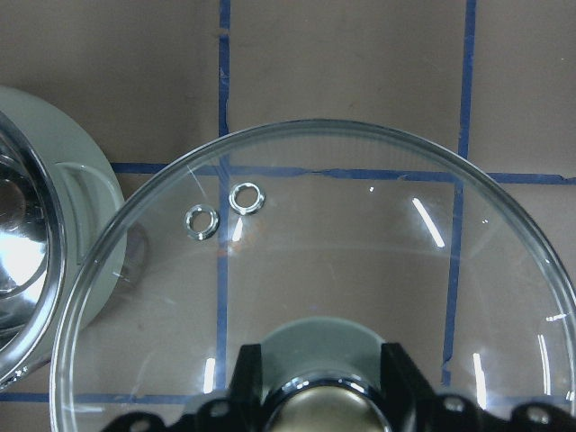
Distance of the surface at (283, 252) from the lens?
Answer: Approximately 40.3 centimetres.
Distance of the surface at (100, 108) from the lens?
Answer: Approximately 39.6 centimetres.
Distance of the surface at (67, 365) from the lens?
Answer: Approximately 19.2 centimetres.
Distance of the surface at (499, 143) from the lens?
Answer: Approximately 41.0 centimetres.
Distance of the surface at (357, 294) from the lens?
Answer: Approximately 42.5 centimetres.
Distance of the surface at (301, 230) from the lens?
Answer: Approximately 39.5 centimetres.
